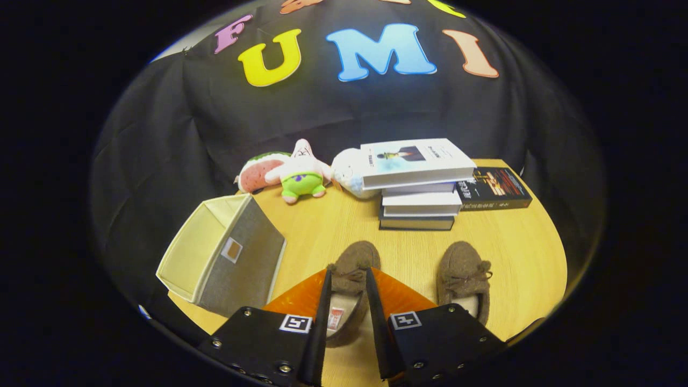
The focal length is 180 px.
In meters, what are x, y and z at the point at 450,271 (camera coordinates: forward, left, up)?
(0.215, -0.152, -0.123)

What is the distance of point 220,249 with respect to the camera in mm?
210

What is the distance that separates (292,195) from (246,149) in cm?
48.7

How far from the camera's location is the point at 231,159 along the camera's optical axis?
0.802m

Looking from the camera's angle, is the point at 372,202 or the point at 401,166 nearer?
the point at 401,166

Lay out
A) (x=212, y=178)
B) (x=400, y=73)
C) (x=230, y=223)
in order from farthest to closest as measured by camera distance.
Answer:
(x=212, y=178) → (x=400, y=73) → (x=230, y=223)

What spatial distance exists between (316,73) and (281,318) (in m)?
0.740

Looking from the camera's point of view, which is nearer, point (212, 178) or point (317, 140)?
point (317, 140)

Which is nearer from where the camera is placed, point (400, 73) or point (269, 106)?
point (400, 73)

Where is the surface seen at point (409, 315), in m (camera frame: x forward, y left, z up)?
(0.064, -0.029, -0.063)

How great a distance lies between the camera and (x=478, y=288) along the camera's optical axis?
0.565ft

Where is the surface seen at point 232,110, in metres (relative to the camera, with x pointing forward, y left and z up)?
(0.602, 0.564, 0.498)

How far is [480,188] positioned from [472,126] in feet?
1.120

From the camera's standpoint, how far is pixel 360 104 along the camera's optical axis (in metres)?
0.550

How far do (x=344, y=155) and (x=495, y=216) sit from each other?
47.5 cm

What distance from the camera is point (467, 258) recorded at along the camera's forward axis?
21.7cm

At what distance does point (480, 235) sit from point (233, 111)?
1074mm

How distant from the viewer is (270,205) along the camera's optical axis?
0.578 m

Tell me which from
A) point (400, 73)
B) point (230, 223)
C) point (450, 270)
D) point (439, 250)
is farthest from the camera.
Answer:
point (400, 73)

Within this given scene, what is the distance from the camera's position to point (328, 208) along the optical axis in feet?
1.645

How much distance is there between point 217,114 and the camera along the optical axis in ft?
2.017

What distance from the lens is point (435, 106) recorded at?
0.495 meters

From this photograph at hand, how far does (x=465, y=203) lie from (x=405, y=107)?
1.417 feet
